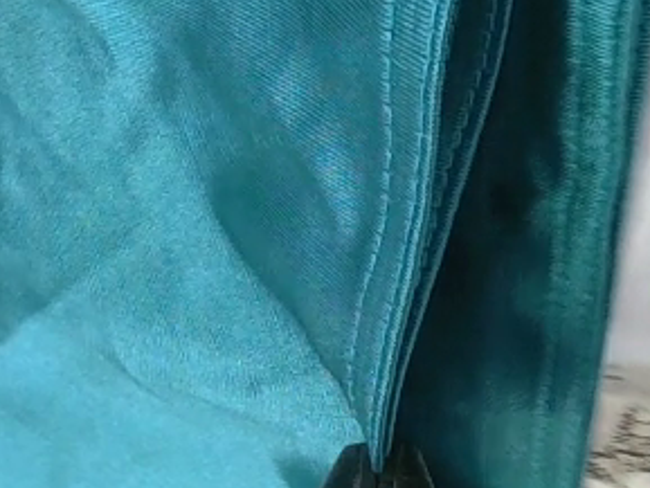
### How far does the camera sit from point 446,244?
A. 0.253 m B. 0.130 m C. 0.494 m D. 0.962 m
B

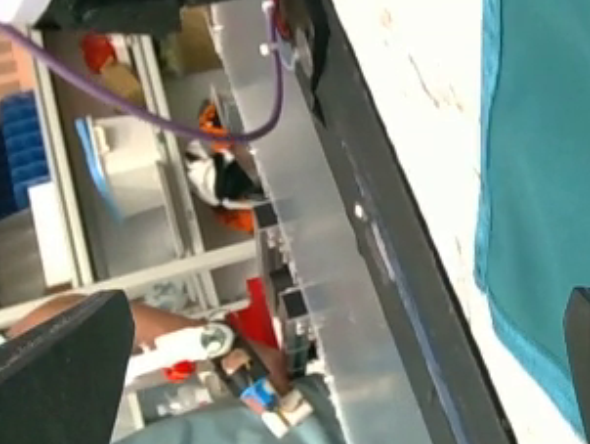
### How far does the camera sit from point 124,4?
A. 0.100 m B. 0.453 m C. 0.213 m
B

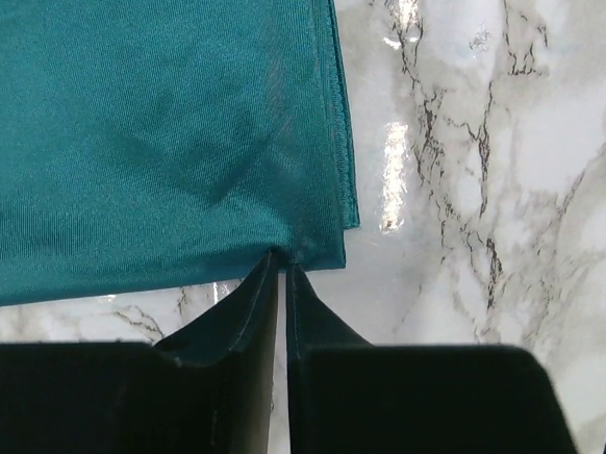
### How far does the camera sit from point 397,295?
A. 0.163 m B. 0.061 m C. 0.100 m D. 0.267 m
A

